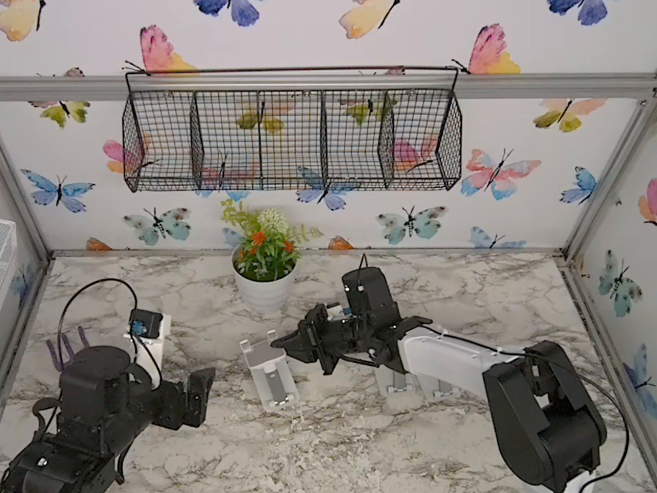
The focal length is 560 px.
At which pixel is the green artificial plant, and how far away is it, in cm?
(269, 251), 98.3 cm
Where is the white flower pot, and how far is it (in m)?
(259, 297), 1.082 m
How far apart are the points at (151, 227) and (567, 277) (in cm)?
92.0
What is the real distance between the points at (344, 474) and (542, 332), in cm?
50.5
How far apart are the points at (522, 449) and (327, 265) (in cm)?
71.1
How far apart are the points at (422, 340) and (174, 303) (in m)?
0.59
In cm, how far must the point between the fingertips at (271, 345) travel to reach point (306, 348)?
8.3
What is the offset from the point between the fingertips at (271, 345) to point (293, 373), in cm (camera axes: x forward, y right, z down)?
10.3, 4.0, 6.0
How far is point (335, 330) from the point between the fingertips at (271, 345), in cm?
12.8
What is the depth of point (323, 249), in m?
1.28
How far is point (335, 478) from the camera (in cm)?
91.4
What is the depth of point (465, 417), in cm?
98.4
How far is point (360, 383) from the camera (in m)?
1.03
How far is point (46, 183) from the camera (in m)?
1.13
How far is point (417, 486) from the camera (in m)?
0.91
